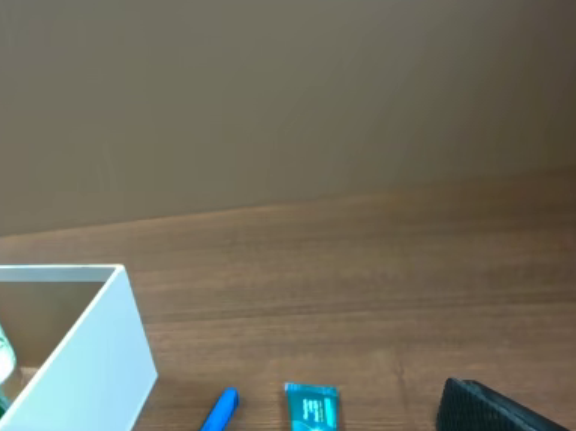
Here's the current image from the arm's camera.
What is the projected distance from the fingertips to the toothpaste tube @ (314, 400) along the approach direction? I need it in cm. 17.1
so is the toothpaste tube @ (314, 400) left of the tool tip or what no
